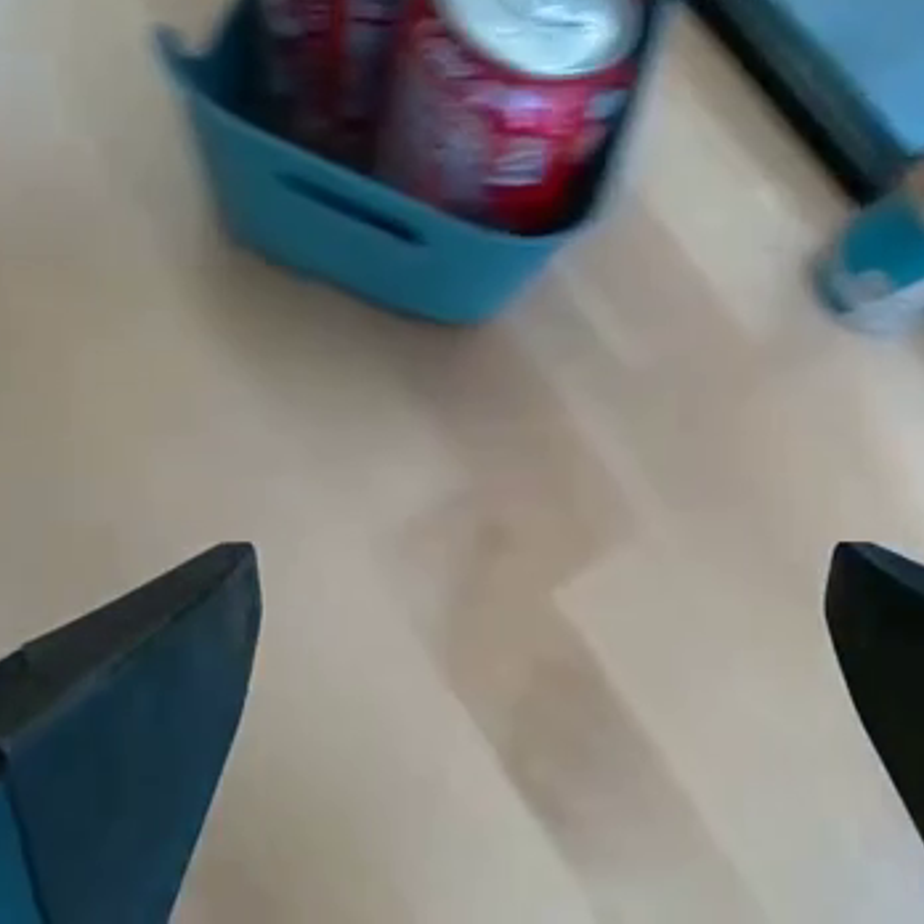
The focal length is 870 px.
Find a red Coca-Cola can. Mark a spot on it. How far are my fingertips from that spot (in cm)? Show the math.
Where the fingertips would meet: at (557, 592), depth ≈ 10.9 cm
Red Coca-Cola can: at (516, 73), depth ≈ 22.2 cm
Forward = object depth - fingertip depth = 22.2 - 10.9 = 11.3 cm
Right of the fingertips ≈ 0.1 cm
Down from the fingertips ≈ -11.4 cm
Straight-line distance = sqrt(forward^2 + right^2 + down^2) = sqrt(11.3^2 + 0.1^2 + (-11.4)^2) = 16.1 cm
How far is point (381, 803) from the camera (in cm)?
26.4
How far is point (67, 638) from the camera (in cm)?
7.7
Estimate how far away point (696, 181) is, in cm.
38.9
